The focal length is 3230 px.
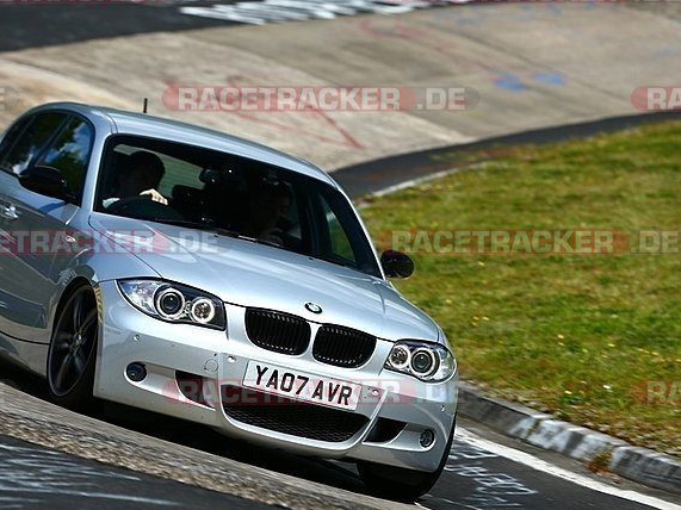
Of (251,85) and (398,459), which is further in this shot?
(251,85)

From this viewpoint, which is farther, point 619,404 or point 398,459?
point 619,404

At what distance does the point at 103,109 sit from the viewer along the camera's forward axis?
1898 centimetres

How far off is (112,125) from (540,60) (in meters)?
38.8

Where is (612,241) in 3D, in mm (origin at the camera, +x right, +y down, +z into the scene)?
(2738, -138, 32554)

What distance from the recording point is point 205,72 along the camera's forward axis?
4738cm

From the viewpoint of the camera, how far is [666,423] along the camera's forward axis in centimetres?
2085

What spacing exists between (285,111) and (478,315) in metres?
18.9

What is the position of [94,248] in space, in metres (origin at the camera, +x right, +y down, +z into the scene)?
(-1.21, -0.03, 15.91)

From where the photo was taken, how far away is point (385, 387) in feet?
50.4

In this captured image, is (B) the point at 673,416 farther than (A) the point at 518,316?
No

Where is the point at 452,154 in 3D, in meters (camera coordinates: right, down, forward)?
(1.52, -1.37, 43.90)

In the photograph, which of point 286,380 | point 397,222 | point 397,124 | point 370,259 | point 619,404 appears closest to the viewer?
point 286,380

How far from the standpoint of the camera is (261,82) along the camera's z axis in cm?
4735

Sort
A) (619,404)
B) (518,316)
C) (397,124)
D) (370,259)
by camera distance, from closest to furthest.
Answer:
(370,259)
(619,404)
(518,316)
(397,124)

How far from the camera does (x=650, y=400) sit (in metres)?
21.9

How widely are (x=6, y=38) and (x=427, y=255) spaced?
55.1 ft

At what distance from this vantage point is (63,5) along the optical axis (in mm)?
54115

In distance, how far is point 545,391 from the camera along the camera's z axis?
2221 cm

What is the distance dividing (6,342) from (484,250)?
14.7 m

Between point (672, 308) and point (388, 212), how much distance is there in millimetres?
8309

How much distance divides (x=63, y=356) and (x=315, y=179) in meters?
3.18

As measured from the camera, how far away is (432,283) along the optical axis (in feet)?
95.4
